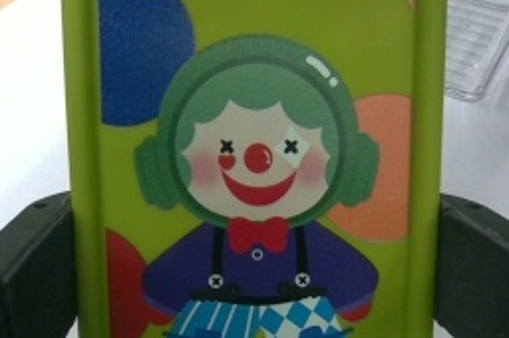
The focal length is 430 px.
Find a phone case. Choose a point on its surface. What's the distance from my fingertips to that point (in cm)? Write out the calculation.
Where the fingertips would meet: pixel (251, 213), depth ≈ 11.4 cm
Phone case: pixel (253, 52), depth ≈ 7.7 cm
Forward = object depth - fingertip depth = 7.7 - 11.4 = -3.7 cm
Right of the fingertips ≈ -0.3 cm
Down from the fingertips ≈ -3.1 cm
Total distance = sqrt(forward^2 + right^2 + down^2) = sqrt((-3.7)^2 + (-0.3)^2 + (-3.1)^2) = 4.8 cm
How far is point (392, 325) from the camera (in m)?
0.084
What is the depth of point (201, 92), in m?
0.078
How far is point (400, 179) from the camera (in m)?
0.080
